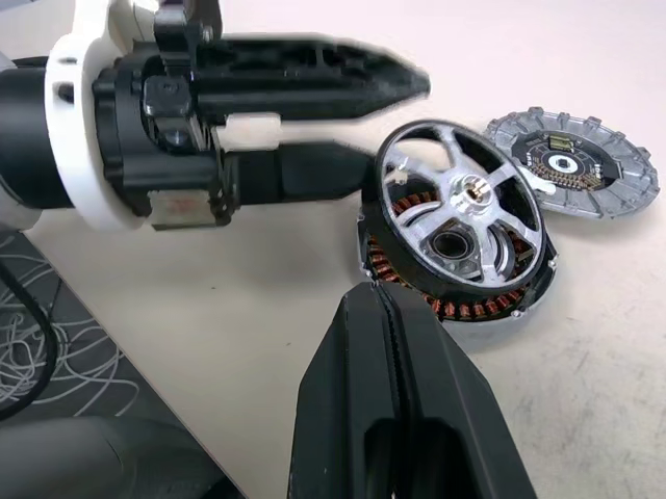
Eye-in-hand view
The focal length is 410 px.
**Question:** The surface at (138, 206) or the spoked rotor at (458, 213): which one is nearer the camera?
Options: the surface at (138, 206) | the spoked rotor at (458, 213)
**Answer:** the surface at (138, 206)

**Question:** whats closer to the camera the surface at (289, 101) or the surface at (556, 408)
Options: the surface at (556, 408) | the surface at (289, 101)
**Answer:** the surface at (289, 101)

**Question:** The surface at (184, 147) or the motor housing at (489, 297): which one is nearer the camera?
Options: the motor housing at (489, 297) | the surface at (184, 147)
**Answer:** the surface at (184, 147)

**Question:** What margin of depth does the surface at (225, 381) have over the surface at (69, 152)?
Options: 5.8 cm | 11.1 cm | 3.1 cm | 1.6 cm
**Answer:** 5.8 cm

**Question:** The surface at (150, 472) is how far from the camera?
Options: 34.4 cm | 20.0 cm
**Answer:** 34.4 cm

**Question:** What's the spatial distance between the spoked rotor at (458, 213) and the motor housing at (489, 297)?
Options: 1.0 cm | 1.8 cm | 3.5 cm | 6.8 cm
**Answer:** 3.5 cm

**Question:** Give an estimate of the distance between the surface at (69, 152) and the surface at (289, 101).
Options: 3.8 cm | 6.5 cm
**Answer:** 6.5 cm

